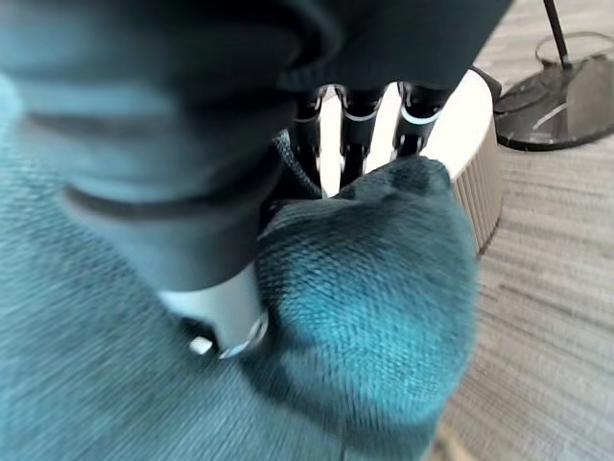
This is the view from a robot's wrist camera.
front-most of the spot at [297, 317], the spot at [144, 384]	the spot at [144, 384]
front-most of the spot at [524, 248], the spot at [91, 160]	the spot at [91, 160]
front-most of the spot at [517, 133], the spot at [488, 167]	the spot at [488, 167]
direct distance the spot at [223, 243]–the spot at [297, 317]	2.4 inches
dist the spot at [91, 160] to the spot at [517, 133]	35.8 inches
